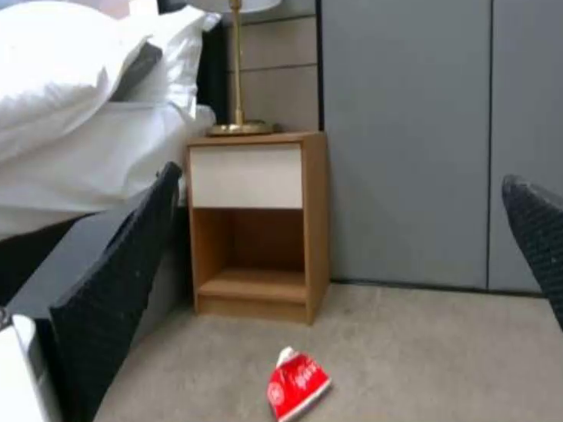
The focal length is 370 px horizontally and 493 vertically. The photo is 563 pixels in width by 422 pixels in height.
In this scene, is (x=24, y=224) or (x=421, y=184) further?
(x=421, y=184)

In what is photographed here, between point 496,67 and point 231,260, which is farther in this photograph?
point 231,260

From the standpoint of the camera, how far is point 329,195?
1.344 meters

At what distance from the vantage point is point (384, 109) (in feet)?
4.038

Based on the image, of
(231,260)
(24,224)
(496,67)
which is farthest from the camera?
(231,260)

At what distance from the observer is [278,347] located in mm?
990

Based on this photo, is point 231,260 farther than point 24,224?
Yes

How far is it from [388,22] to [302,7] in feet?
0.986

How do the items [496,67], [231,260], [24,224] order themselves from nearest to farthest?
1. [24,224]
2. [496,67]
3. [231,260]

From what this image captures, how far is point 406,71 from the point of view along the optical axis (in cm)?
118.7

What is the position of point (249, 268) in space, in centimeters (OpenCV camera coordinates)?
(-10.7, 15.1, 134.7)

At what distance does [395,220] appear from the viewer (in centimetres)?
126.8

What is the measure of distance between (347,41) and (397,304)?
67.5cm

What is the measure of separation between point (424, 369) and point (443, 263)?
0.468m

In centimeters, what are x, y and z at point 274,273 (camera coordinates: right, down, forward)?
(-1.9, 15.7, 128.5)

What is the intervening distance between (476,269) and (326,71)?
2.347 feet

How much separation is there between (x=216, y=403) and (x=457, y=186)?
34.65 inches

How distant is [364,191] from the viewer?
4.252ft

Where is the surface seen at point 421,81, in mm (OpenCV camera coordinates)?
(459, -320, 1174)

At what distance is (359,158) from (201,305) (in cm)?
64.0

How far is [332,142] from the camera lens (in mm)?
1313

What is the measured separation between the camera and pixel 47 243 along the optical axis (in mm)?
820

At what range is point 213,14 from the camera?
1325mm
